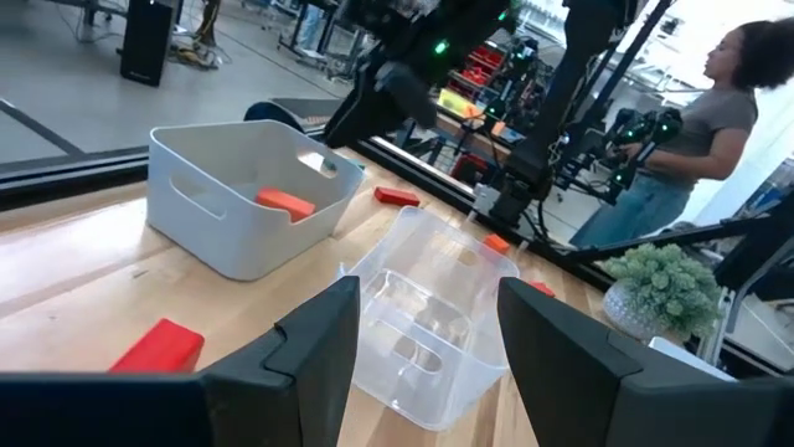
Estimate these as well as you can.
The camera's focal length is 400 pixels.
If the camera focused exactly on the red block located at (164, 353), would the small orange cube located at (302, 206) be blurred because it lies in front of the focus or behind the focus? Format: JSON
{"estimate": "behind the focus"}
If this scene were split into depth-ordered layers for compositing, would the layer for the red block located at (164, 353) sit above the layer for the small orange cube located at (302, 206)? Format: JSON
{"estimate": "yes"}
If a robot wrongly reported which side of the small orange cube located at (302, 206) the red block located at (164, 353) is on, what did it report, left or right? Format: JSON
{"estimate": "right"}
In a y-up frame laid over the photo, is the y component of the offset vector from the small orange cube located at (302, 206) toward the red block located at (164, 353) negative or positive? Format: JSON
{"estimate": "negative"}
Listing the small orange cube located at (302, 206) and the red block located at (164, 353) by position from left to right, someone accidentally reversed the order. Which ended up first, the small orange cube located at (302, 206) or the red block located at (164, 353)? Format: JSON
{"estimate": "the small orange cube"}
